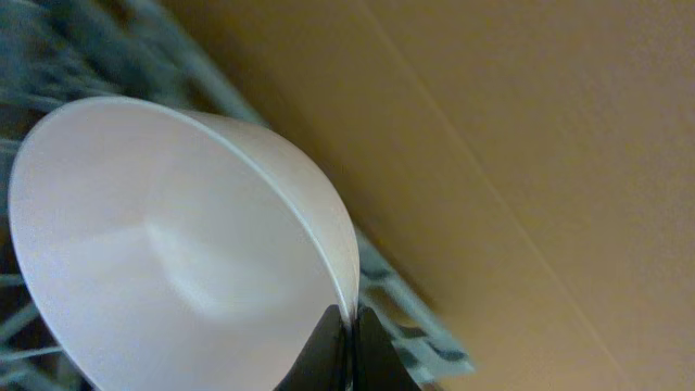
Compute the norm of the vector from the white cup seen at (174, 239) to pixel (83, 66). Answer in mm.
About 177 mm
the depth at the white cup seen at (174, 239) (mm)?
About 133 mm
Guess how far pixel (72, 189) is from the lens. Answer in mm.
About 115 mm
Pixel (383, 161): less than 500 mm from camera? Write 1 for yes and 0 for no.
1
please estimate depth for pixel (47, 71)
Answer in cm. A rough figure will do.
About 22 cm
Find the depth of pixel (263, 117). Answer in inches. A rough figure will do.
About 10 in
